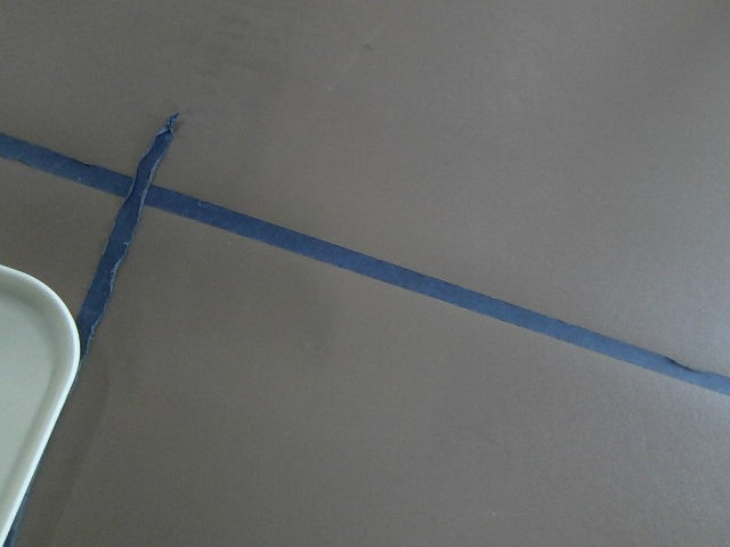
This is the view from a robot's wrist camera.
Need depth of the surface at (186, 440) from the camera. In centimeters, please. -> Approx. 22.7 cm.
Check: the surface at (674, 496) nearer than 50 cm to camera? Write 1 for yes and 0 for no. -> 1
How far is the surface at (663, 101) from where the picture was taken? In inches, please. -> Approx. 12.5 in.
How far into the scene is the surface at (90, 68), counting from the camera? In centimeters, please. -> Approx. 23.7 cm.
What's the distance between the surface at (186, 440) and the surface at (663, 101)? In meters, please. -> Approx. 0.324 m.
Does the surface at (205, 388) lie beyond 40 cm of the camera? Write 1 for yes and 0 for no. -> 0
